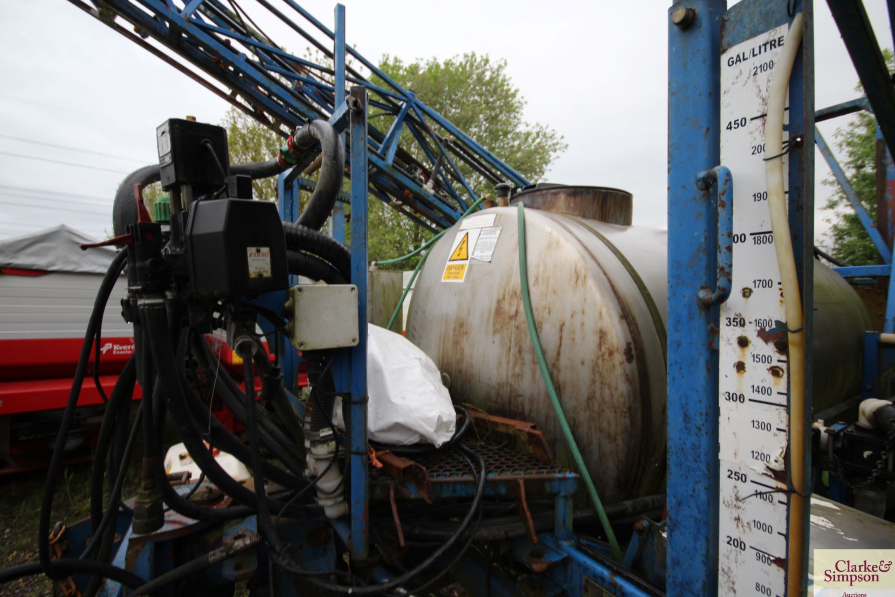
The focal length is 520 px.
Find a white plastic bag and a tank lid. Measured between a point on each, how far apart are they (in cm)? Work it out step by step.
White plastic bag: at (403, 394), depth ≈ 154.9 cm
Tank lid: at (579, 201), depth ≈ 210.1 cm
Difference across the image ≈ 94.9 cm
Depth difference = 210.1 − 154.9 = 55.2 cm
Total distance = √(difference across the image² + depth difference²) = √(94.9² + 55.2²) = 109.8 cm
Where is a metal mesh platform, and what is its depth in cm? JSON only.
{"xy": [461, 478], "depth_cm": 138.6}
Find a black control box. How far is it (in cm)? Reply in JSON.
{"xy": [235, 248], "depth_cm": 109.5}
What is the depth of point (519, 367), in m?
1.69
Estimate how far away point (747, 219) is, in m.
0.96
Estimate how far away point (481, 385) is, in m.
1.81
